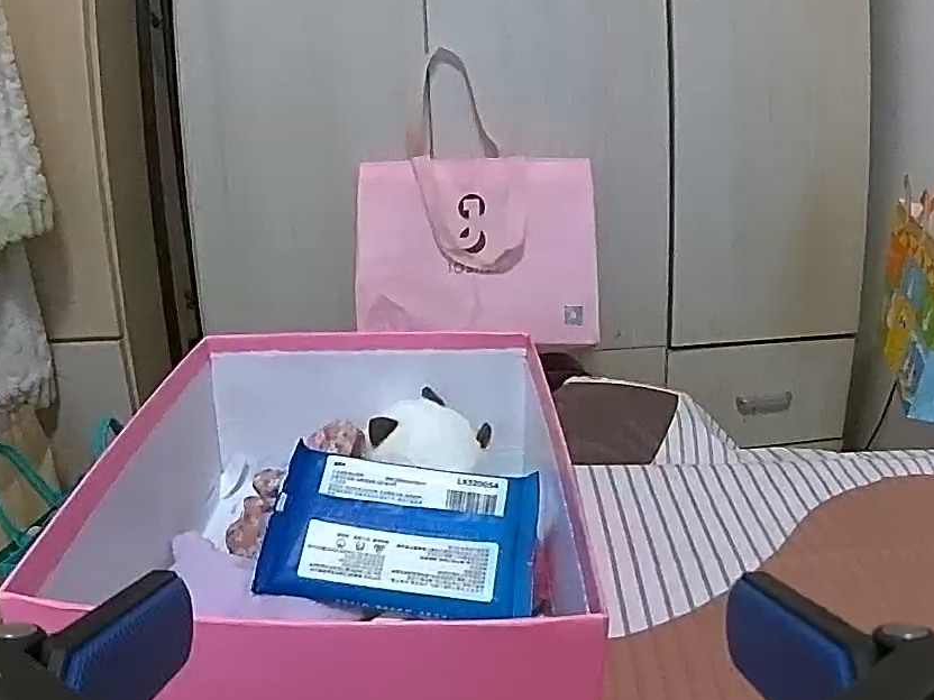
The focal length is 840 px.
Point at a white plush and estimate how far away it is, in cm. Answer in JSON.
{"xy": [413, 433], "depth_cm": 47.6}
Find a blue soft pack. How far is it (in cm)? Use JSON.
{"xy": [357, 534], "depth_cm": 39.1}
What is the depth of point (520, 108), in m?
1.13
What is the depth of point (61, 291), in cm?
128.2
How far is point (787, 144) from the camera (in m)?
1.17
